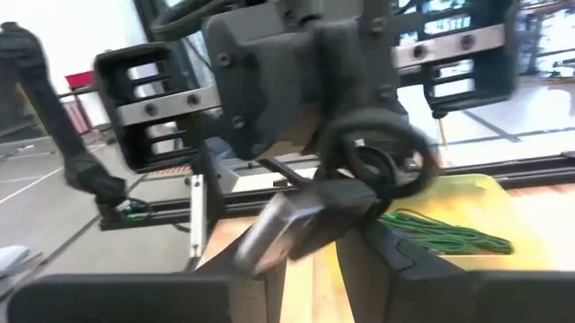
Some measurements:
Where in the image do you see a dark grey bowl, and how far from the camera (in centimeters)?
I can't see the dark grey bowl here.
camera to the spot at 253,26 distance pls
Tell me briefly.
I'd estimate 10.7 cm.
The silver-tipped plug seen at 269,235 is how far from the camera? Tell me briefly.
Around 6.5 cm.
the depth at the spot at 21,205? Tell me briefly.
About 315.7 cm.
